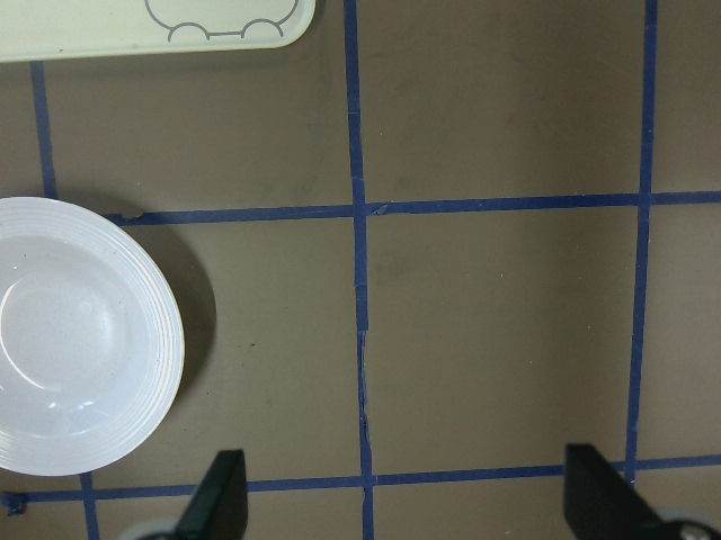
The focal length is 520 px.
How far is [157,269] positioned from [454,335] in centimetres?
24.5

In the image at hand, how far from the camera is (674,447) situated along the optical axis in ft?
1.543

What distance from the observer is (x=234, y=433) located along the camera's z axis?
1.493 ft

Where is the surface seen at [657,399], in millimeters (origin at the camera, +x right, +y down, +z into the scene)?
(260, 115, 462)

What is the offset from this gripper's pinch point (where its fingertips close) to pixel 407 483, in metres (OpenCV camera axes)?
(0.028, 0.133, 0.308)

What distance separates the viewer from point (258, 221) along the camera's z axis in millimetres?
426

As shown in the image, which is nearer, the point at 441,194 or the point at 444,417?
the point at 441,194

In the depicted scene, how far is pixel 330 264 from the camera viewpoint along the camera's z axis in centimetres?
43.4

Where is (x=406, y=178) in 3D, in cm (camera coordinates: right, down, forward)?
(3.5, -7.4, 42.4)

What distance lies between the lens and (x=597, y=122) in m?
0.421

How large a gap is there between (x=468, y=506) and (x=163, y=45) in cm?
46.5

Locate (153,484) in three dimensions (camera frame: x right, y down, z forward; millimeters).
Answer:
(-184, 189, 460)

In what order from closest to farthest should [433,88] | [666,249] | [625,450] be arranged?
[433,88] < [666,249] < [625,450]

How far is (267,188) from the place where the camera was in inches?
16.62

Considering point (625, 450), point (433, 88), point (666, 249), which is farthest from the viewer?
point (625, 450)

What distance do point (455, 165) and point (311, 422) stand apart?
0.819 feet

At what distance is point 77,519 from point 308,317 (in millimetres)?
277

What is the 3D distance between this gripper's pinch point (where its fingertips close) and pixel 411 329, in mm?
286

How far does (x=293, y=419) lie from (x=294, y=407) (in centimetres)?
1.0

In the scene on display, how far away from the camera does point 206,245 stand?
42.8 cm

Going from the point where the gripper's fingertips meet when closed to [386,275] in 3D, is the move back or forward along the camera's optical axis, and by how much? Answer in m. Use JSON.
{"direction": "forward", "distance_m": 0.276}

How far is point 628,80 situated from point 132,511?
1.825ft

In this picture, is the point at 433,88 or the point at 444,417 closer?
the point at 433,88

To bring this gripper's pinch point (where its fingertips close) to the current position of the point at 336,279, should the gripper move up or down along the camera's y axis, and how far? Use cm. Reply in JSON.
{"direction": "up", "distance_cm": 5.0}

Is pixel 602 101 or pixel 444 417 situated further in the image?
pixel 444 417

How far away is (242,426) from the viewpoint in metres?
0.454

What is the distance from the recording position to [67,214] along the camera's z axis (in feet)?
1.272
